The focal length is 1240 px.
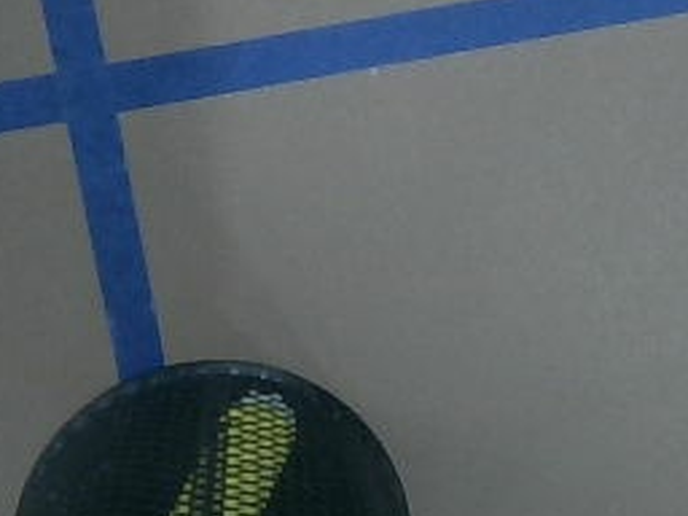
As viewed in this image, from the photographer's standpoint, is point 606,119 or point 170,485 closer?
point 170,485

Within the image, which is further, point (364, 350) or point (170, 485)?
point (364, 350)

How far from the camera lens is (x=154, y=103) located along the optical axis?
0.245m

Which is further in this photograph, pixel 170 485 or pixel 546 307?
pixel 546 307

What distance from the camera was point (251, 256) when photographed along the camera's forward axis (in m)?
0.254

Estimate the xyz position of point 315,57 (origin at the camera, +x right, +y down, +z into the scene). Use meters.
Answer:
(-0.006, -0.040, 0.245)

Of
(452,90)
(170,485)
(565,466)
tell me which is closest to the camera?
(170,485)

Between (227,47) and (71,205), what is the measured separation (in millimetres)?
44

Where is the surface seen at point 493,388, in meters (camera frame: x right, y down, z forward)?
(0.031, 0.027, 0.265)

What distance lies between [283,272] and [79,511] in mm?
66

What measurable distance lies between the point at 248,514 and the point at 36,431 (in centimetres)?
7.2

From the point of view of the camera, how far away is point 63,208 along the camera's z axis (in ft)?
0.817

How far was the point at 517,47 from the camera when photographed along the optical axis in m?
0.248

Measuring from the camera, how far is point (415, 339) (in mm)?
261

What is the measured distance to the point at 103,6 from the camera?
0.787ft

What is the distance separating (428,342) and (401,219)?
0.088ft

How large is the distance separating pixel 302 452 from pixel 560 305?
0.065 metres

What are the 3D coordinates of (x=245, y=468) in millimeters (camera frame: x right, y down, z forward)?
(-17, 36, 220)

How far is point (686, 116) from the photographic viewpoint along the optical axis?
25.3 cm

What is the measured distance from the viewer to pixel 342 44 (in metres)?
0.245

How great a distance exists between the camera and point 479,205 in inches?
10.03

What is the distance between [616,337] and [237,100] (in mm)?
94

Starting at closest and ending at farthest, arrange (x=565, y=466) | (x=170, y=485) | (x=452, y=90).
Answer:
(x=170, y=485) → (x=452, y=90) → (x=565, y=466)
